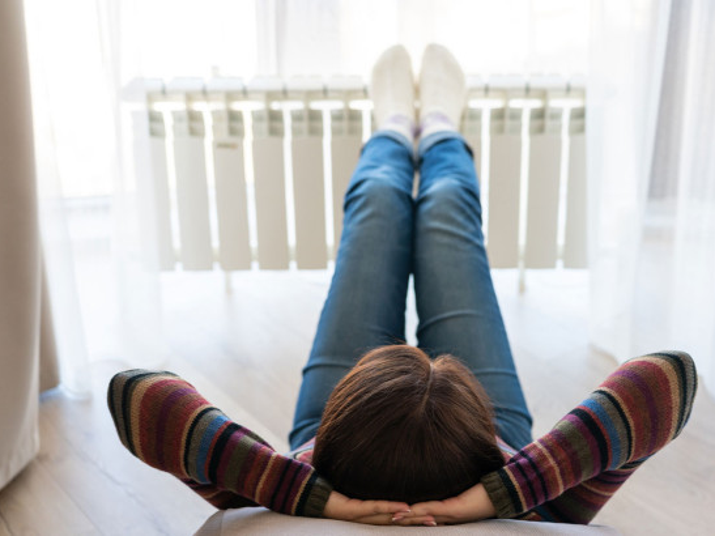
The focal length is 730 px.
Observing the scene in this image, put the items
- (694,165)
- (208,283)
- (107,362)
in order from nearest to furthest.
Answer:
(694,165)
(107,362)
(208,283)

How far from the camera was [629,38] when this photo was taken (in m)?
1.48

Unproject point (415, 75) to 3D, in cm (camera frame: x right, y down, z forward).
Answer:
(14, -46, 173)

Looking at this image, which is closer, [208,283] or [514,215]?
[514,215]

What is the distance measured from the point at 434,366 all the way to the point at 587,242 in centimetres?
124

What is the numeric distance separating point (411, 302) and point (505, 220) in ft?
1.12

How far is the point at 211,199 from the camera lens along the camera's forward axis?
1.91m

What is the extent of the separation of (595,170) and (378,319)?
84cm

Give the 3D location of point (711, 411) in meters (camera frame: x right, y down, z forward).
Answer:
(0.72, 0.29, 1.47)

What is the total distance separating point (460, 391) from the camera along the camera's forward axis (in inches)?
24.0

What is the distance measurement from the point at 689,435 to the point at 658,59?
0.74m

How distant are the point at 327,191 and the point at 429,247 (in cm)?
78

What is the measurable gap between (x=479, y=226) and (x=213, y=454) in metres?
0.61

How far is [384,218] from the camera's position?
1.09 metres

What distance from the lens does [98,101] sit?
147 cm

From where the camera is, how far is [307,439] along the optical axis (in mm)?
887

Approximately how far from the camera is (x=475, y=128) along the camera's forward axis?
1.72 meters

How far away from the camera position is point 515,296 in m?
2.02

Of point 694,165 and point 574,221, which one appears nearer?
point 694,165

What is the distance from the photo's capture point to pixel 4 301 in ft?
3.98

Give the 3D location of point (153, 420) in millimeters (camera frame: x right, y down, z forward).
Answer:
(-176, 132, 640)

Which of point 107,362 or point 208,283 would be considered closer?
point 107,362

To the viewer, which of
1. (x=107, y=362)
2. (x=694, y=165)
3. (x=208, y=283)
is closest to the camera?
(x=694, y=165)
